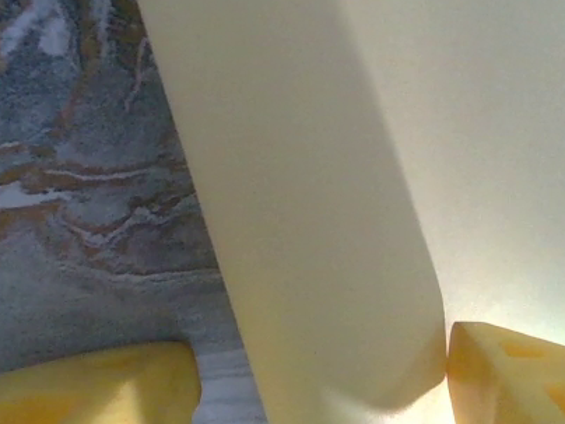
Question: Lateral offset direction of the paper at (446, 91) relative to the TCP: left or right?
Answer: Should be right.

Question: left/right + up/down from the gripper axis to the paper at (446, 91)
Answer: It's 2.2 centimeters right and 4.2 centimeters up in the gripper's frame.

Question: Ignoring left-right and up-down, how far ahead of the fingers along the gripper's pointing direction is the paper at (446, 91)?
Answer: About 1.4 centimeters, forward only.

